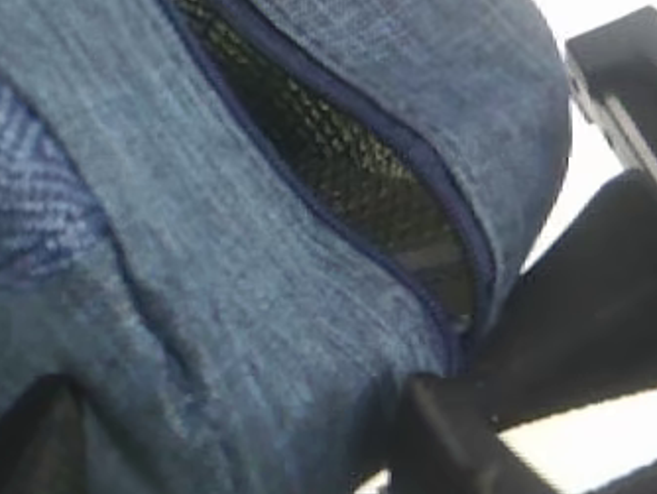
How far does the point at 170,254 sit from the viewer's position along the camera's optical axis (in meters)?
0.100

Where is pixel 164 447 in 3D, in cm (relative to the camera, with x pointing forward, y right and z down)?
(10.2, -1.7, 2.1)

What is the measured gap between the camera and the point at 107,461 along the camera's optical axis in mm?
110

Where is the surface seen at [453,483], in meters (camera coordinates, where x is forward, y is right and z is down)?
(0.095, 0.012, 0.022)

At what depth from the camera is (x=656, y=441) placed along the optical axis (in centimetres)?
39.9

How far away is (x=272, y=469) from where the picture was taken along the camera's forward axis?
0.104 m

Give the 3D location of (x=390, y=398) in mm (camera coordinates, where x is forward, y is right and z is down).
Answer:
(118, 7, 18)

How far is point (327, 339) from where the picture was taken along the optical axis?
113 millimetres

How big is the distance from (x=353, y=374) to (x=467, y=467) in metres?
0.022

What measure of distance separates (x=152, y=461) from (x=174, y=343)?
0.047 feet

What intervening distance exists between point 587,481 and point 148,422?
302mm

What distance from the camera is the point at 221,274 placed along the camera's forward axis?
0.105m

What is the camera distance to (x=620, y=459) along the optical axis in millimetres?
386

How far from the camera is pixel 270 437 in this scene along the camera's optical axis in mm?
104

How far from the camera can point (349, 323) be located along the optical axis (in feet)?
0.380
